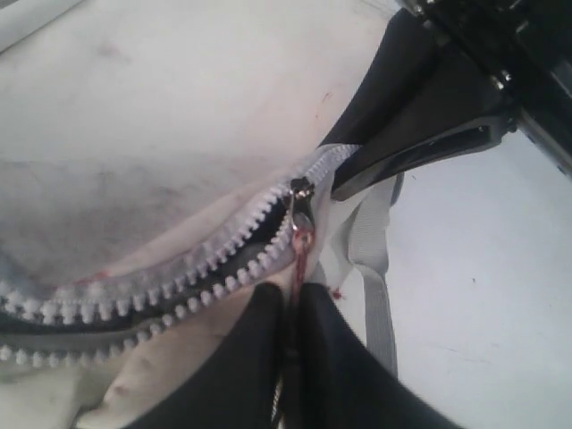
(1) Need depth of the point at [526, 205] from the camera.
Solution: 0.559 m.
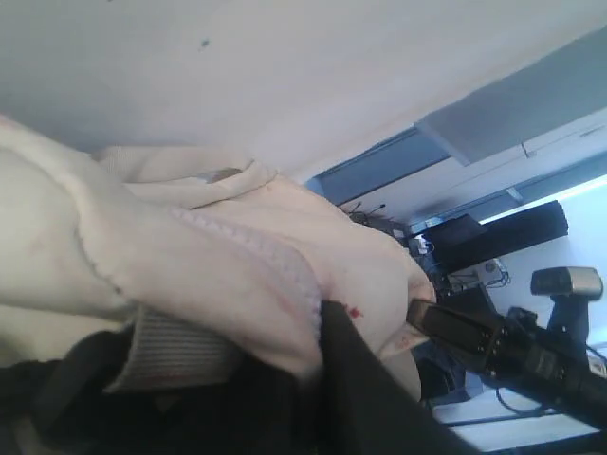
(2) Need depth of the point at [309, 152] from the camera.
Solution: 0.743 m.
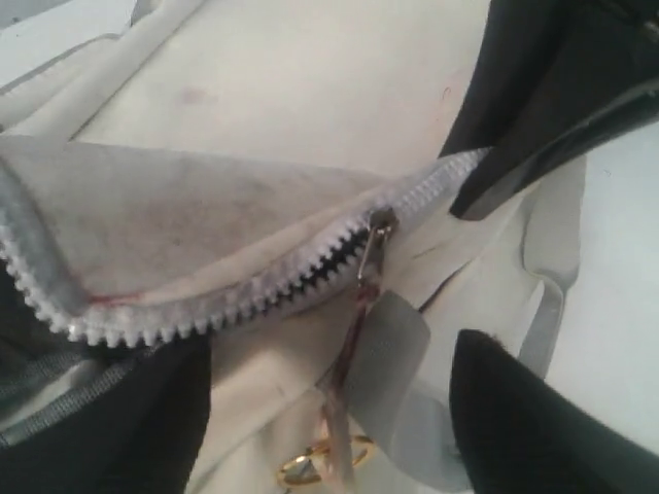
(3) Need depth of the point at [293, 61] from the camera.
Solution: 0.307 m.
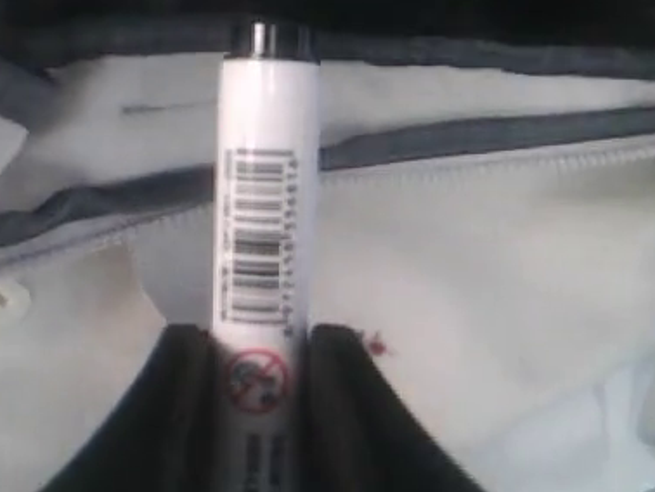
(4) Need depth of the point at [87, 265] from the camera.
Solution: 0.239 m.
